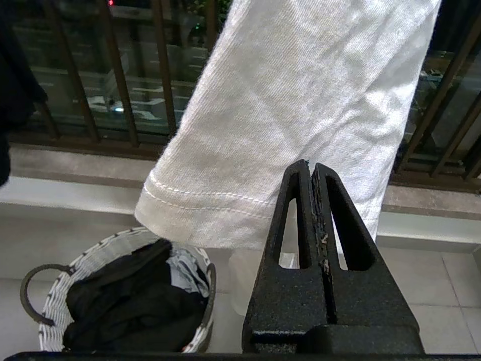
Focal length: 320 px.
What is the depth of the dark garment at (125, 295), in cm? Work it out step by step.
Real size: about 29.9 cm
Endpoints: (67, 295), (200, 295)
Apparent size = 200 - 67 = 133 px
Depth = focal length * real size / apparent size = 320 * 29.9 / 133 = 71.9 cm
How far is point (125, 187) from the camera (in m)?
1.040
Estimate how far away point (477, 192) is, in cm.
114.3
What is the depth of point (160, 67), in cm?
87.4
